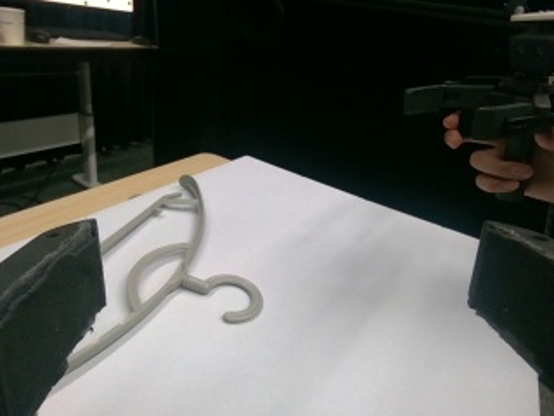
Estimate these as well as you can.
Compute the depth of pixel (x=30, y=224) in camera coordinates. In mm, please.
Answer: Maybe 456 millimetres.
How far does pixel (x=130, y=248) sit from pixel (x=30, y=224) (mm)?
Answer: About 156 millimetres apart.
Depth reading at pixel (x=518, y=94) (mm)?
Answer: I'd estimate 331 millimetres.
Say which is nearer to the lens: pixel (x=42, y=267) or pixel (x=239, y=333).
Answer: Pixel (x=42, y=267), I think.
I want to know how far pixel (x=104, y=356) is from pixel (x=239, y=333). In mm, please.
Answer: Around 114 millimetres, point to point.
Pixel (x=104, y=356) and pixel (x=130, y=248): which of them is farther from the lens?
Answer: Farther: pixel (x=130, y=248)
